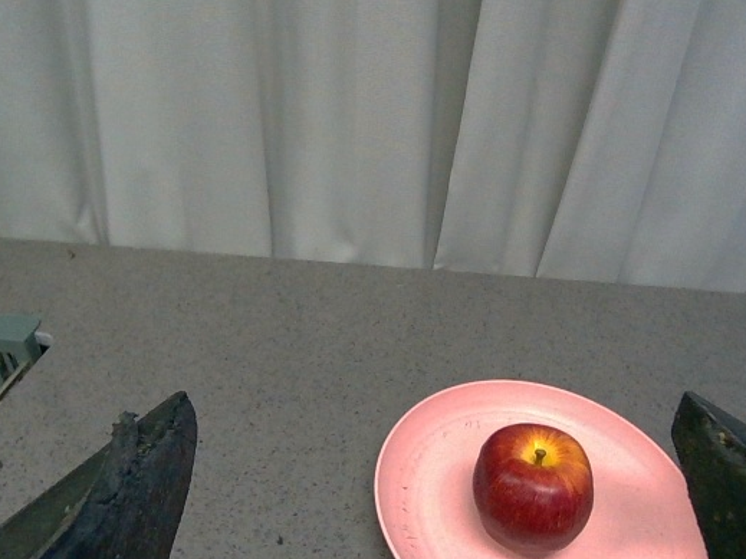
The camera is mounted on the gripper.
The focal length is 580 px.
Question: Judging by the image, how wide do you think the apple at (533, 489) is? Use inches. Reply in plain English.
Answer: The real width of the apple at (533, 489) is roughly 2.9in.

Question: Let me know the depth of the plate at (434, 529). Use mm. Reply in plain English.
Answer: The plate at (434, 529) is at a depth of 396mm.

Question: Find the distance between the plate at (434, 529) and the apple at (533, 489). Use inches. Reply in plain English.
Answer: Measured in 3D, the distance from the plate at (434, 529) to the apple at (533, 489) is 3.3in.

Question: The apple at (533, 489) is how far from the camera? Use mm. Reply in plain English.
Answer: The z-distance from the camera to the apple at (533, 489) is 349mm.

